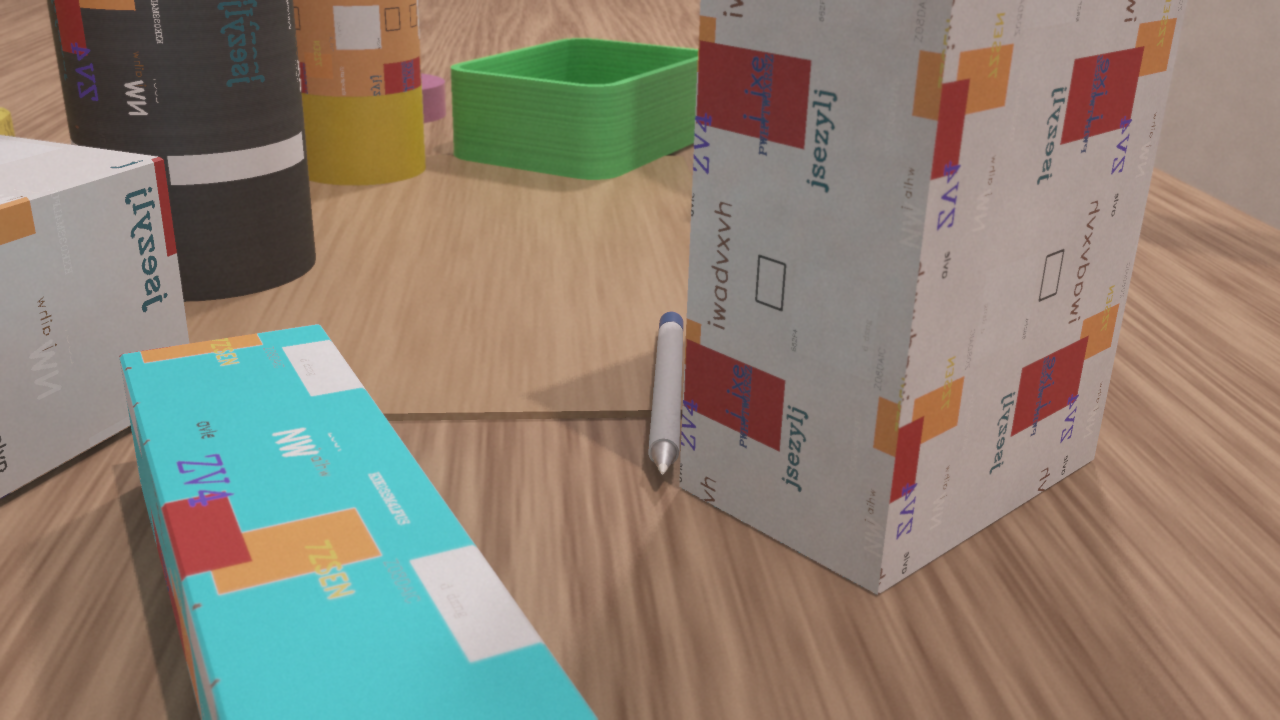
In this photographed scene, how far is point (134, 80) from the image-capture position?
0.36 m

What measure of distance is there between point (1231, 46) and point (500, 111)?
294.2 cm

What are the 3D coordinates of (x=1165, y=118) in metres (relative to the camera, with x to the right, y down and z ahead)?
(1.374, -0.631, 3.056)

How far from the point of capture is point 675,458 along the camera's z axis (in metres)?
0.29

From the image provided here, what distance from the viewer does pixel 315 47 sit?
50.5cm

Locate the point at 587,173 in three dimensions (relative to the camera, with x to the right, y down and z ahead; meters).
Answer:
(-0.025, -0.087, 0.547)

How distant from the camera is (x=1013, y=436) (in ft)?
0.88

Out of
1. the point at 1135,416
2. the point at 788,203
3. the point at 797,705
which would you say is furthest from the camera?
the point at 1135,416

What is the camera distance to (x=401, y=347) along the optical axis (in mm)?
360

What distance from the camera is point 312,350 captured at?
27.5 cm

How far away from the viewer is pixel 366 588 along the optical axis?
0.19 m

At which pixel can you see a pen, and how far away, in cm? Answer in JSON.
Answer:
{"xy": [667, 393], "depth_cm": 31.6}

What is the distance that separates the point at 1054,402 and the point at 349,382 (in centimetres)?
16.5

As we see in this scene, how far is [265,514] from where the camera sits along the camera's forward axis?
20.7 cm

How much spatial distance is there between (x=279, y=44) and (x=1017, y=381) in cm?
26.1

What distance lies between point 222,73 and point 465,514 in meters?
0.18

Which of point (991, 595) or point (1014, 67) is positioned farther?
point (991, 595)

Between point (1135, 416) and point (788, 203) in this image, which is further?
point (1135, 416)
